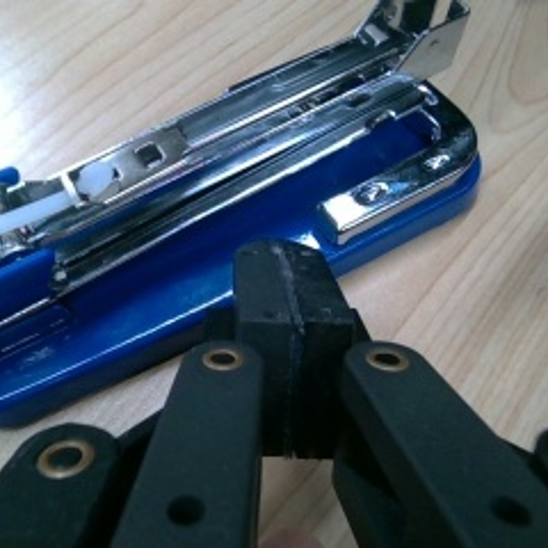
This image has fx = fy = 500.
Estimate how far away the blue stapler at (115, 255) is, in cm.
10.1
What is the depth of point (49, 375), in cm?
9.9
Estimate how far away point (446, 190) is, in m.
0.11
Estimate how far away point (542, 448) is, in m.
0.06
